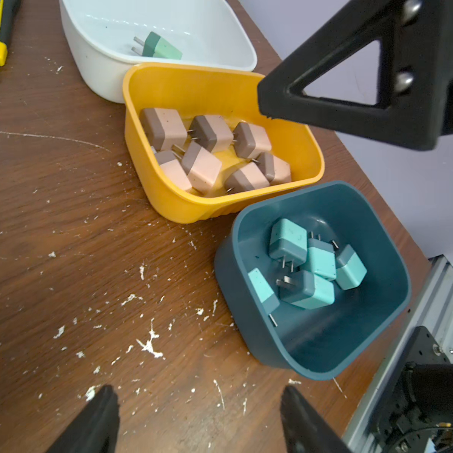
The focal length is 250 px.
If I wanted my jaws lined up with the blue plugs at pixel (308,291), how far would I slide sideways in centimeters? right: 12.0
If I wanted my jaws lined up with the pink plugs at pixel (202,173), how far would I slide sideways in centimeters? right: 0.8
If I wanted my jaws lined up with the yellow box at pixel (174,203), how far would I slide sideways in centimeters? left: 2.1
If I wanted my jaws lined up with the white box at pixel (100,71), how far would I slide sideways in centimeters? left: 10.3
If I wanted my jaws lined up with the blue box at pixel (244,333), how far would I slide sideways in centimeters? right: 4.9
Compute the distance along the gripper's forward axis from the finger tips to the blue box at pixel (244,333). (in centimeters) Leave out the unit. 13.1
In the gripper frame, how far must I translate up or down so I'm aligned with the white box at pixel (100,71) in centimeters? up: 12.2
